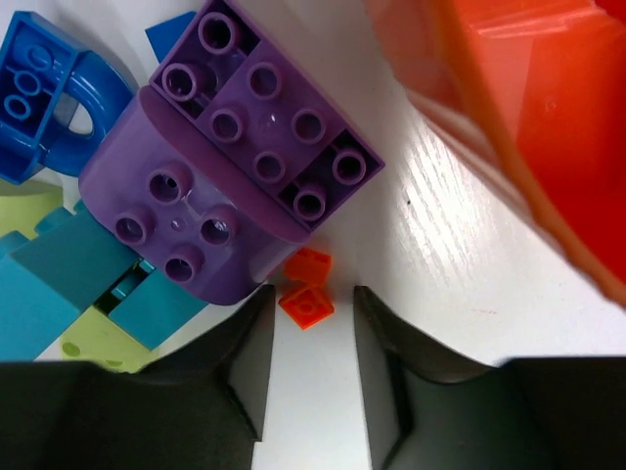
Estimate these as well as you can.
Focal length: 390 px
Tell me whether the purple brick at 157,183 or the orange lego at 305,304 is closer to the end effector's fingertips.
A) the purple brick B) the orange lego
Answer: B)
